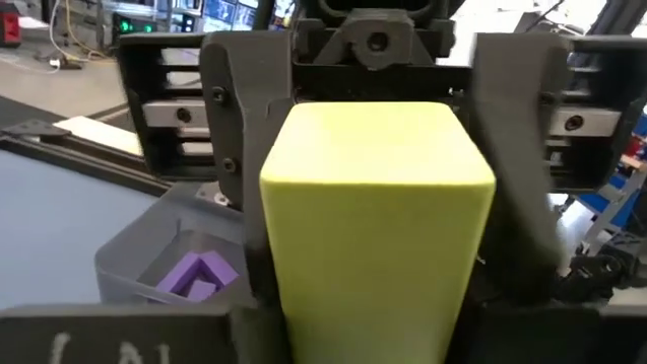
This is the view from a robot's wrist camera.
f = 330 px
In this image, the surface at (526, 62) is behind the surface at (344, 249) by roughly 3.6 centimeters.
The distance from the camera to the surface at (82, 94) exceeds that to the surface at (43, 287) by 232.7 centimeters.
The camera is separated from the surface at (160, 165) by 13.4 centimeters.
